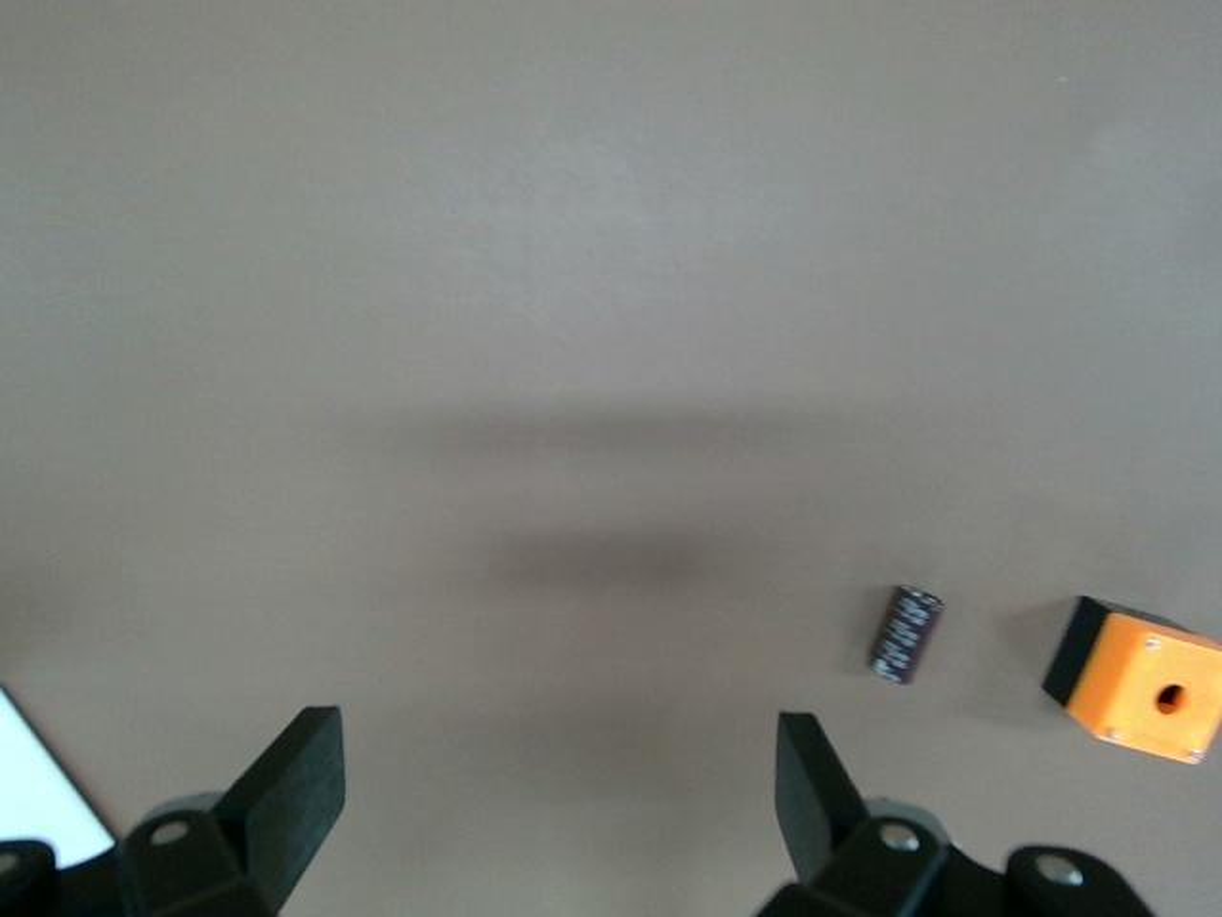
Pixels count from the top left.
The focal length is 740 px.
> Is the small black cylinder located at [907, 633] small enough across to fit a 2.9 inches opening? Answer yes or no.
yes
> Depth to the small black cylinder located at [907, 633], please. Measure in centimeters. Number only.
48.9
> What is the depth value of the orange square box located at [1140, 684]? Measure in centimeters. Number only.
46.4
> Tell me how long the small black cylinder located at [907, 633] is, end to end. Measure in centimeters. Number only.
6.6
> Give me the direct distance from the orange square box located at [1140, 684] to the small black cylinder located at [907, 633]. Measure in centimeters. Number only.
14.4
